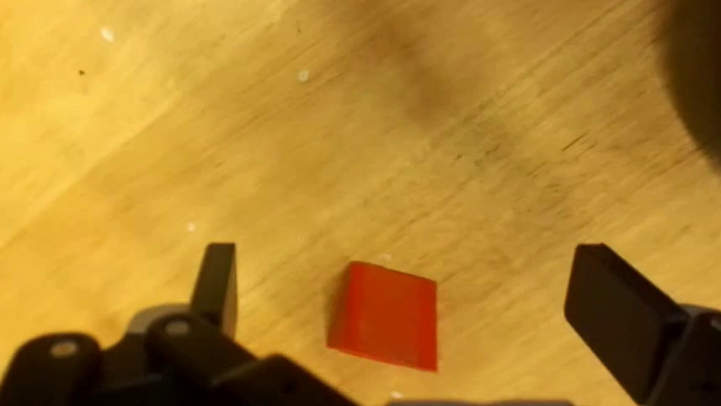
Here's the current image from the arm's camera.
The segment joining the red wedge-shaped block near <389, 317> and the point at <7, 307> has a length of 183 millimeters.
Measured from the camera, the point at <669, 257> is 289 millimeters away.
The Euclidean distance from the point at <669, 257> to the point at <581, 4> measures 119 millimeters.
